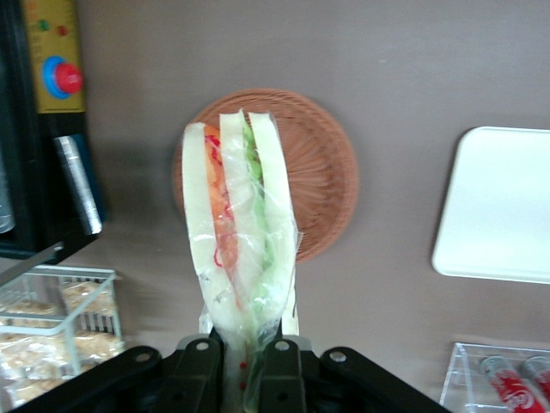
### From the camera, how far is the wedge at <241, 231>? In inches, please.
5.1 in.

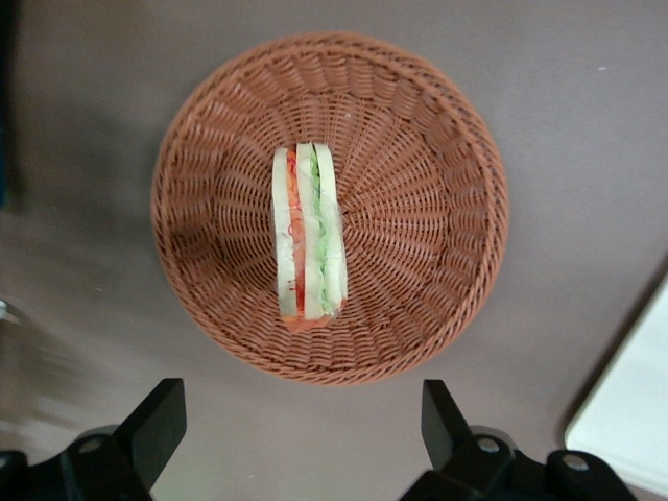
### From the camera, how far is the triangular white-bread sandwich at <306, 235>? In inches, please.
11.6 in.

